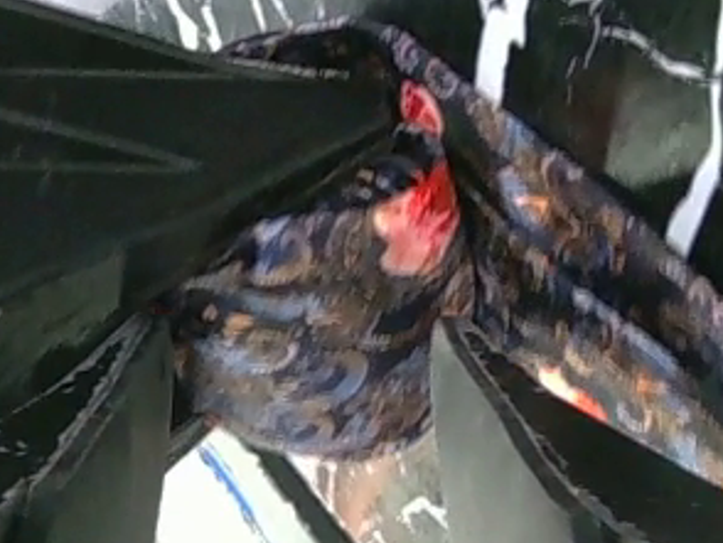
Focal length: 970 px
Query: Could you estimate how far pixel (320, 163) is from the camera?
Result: ~14.1 cm
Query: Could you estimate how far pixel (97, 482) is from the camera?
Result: ~8.3 cm
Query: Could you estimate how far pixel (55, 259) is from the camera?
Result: ~12.6 cm
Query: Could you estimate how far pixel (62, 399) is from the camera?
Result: ~10.6 cm
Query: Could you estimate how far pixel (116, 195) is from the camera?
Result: ~13.4 cm
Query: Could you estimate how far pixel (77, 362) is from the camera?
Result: ~13.0 cm
